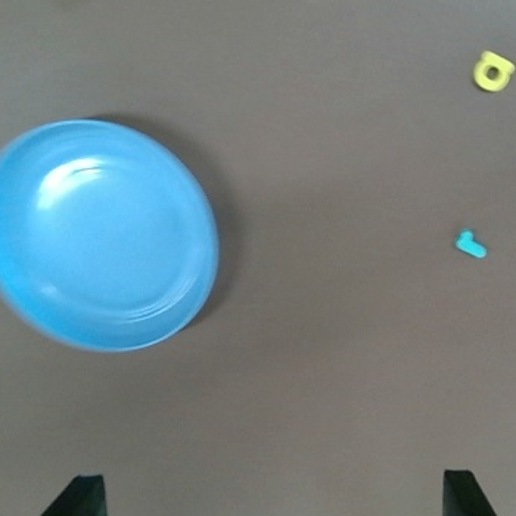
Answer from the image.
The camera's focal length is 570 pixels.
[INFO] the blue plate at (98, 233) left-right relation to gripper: left
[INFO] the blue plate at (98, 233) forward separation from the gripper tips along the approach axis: 13 inches
